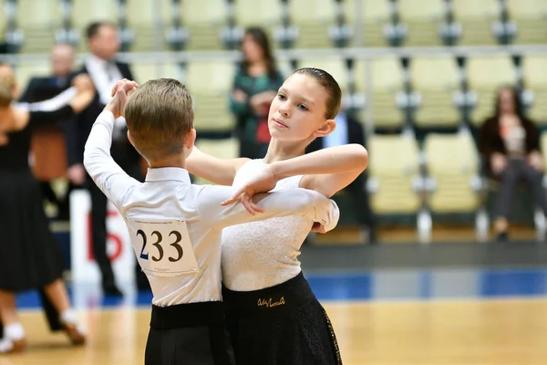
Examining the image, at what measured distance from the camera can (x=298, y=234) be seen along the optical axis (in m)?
5.13

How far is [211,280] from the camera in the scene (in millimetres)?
4786

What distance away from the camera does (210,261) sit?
4.75 m

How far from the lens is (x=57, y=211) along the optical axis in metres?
16.2

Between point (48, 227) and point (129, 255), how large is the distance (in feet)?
15.8

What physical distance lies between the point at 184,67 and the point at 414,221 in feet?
10.2

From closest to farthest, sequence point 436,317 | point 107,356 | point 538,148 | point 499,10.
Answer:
1. point 107,356
2. point 436,317
3. point 538,148
4. point 499,10

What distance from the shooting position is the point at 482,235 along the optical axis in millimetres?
17109

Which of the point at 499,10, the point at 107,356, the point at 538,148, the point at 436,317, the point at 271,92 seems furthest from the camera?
the point at 499,10

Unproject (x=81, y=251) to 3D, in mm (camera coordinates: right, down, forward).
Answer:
(-1717, 616, 15674)

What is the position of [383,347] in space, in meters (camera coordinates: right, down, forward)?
(0.65, 0.97, 10.34)

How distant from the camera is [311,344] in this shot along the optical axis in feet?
16.8

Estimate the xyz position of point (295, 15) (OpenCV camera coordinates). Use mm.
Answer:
(251, -1872, 19716)

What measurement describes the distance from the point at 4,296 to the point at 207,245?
604cm

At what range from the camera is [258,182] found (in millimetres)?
4624

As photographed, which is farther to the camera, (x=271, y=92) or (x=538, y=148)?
(x=538, y=148)

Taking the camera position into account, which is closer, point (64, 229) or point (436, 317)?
point (436, 317)

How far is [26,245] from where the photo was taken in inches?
416

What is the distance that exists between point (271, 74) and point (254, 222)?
31.1 ft

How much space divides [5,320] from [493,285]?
5383 mm

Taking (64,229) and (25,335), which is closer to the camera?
(25,335)

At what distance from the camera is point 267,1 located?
19.7 metres

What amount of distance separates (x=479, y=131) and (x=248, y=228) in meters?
12.8
